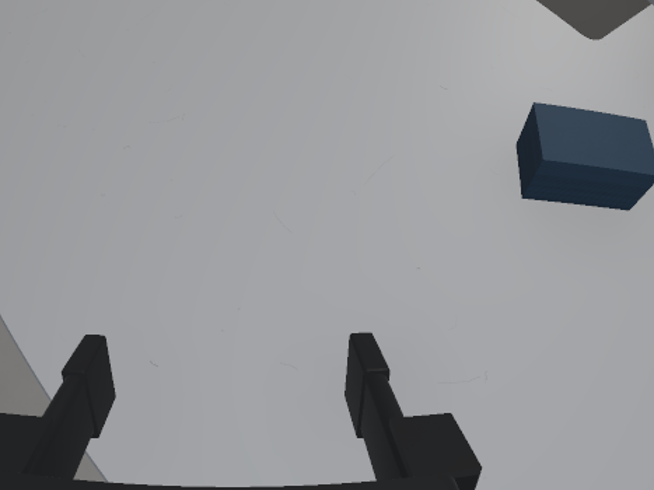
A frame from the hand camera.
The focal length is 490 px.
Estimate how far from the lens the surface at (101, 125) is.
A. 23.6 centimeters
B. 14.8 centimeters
A. 23.6 centimeters
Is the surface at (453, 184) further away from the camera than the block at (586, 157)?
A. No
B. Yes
B. Yes
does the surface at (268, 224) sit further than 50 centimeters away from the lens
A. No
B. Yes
A. No
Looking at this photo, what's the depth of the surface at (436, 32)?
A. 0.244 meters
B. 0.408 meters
A. 0.244 meters
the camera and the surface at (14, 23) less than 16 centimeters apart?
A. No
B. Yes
A. No
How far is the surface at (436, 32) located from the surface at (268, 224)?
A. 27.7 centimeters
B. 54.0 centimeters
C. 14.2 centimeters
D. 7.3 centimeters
C. 14.2 centimeters
